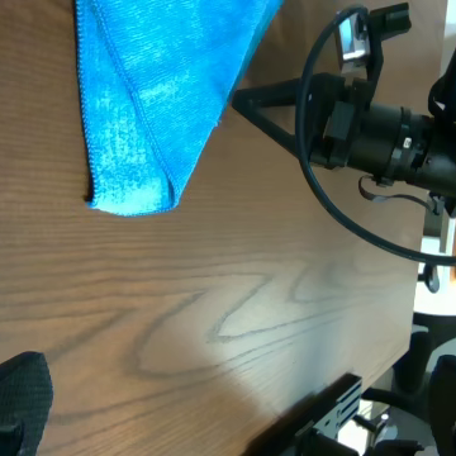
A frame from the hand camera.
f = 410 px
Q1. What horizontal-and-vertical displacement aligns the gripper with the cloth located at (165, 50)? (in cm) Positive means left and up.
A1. (4.9, 5.8)

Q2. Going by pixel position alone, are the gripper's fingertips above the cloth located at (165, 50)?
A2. no

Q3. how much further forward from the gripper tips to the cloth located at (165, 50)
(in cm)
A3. 24.6

